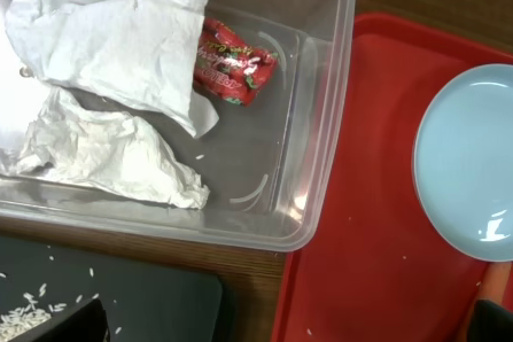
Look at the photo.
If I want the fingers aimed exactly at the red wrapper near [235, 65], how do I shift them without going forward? Left 4.3 cm, then up 2.8 cm.
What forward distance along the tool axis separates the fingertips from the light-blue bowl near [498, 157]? 27.1 cm.
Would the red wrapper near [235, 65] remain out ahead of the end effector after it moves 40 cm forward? No.
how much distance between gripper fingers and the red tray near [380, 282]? 26.9 cm.
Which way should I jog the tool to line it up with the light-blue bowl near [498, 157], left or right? Right.
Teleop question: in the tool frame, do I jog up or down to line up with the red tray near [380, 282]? Down.
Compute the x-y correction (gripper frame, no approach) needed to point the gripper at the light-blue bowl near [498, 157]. Right 20.6 cm, then down 6.3 cm.
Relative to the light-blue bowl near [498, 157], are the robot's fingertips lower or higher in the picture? Lower.
